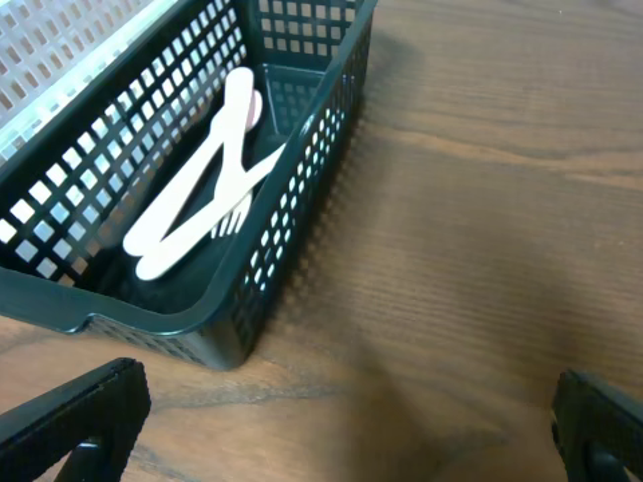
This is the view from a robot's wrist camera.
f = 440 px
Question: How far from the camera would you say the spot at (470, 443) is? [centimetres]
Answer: 19.8 centimetres.

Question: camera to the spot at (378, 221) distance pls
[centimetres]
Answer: 28.0 centimetres.

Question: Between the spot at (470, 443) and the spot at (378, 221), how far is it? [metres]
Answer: 0.139 metres.

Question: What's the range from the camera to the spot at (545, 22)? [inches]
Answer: 16.1 inches.

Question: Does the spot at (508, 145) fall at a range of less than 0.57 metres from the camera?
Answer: Yep.

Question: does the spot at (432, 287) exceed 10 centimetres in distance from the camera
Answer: Yep.

